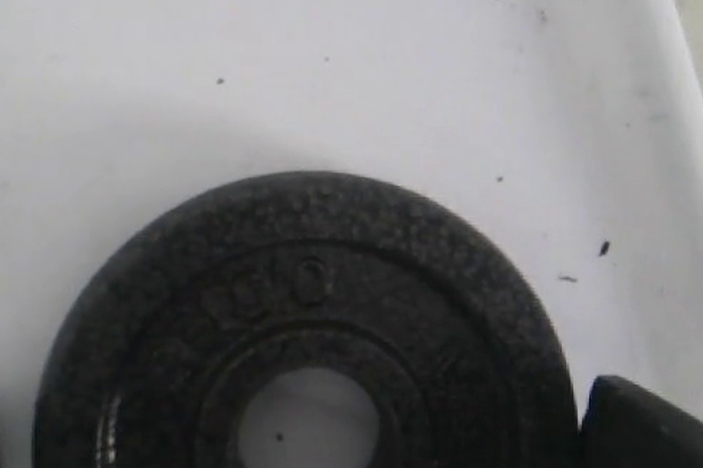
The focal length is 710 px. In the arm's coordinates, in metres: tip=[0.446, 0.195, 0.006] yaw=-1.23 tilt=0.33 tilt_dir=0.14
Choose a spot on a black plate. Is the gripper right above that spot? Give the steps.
Black plate: pixel (300, 280)
Going straight down, the gripper lands at: (289, 429)
Offset right in the picture ≈ -0.001 m
Offset up in the picture ≈ 0.028 m
Picture right, in the arm's axes = (cos(yaw), sin(yaw)) = (cos(-1.23), sin(-1.23)) = (0.334, -0.942)
Picture up, in the arm's axes = (-sin(yaw), cos(yaw)) = (0.942, 0.334)
Move = offset right × picture right + offset up × picture up = -0.001 × (0.334, -0.942) + 0.028 × (0.942, 0.334) = (0.026, 0.010) m
Target = tip + move = (0.446, 0.195) + (0.026, 0.010) = (0.472, 0.205) m
Length of the move = √(0.026² + 0.010²) = 0.028 m
Lined up (within 0.02 m)? 0.028 ≥ 0.02, so no
